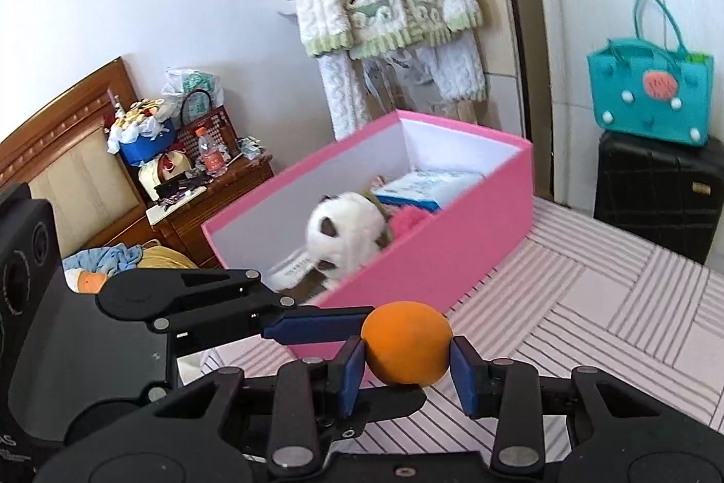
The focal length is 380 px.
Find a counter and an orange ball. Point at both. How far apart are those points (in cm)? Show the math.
Counter: at (641, 295), depth ≈ 32.2 cm
Orange ball: at (408, 349), depth ≈ 14.0 cm
Difference in the image plane ≈ 23.0 cm
Depth difference = 32.2 - 14.0 = 18.2 cm
Distance = √(difference in the image plane² + depth difference²) = √(23.0² + 18.2²) = 29.3 cm
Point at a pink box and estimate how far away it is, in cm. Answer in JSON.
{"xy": [462, 233], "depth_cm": 32.6}
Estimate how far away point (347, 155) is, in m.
0.455
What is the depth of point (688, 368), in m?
0.253
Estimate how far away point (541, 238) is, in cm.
40.8
